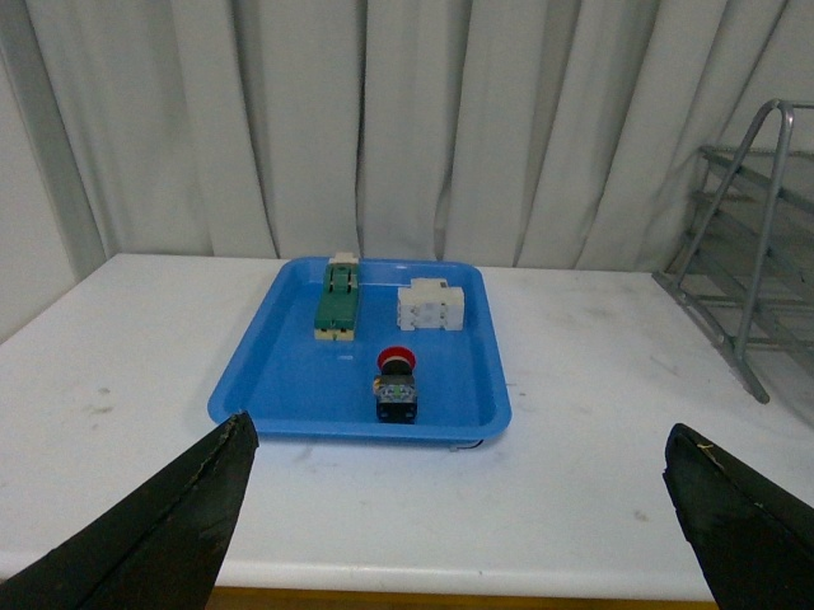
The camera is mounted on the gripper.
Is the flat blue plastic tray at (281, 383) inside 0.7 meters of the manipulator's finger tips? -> yes
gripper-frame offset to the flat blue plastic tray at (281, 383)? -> left: 0.133 meters, then down: 0.245 meters, then forward: 0.326 meters
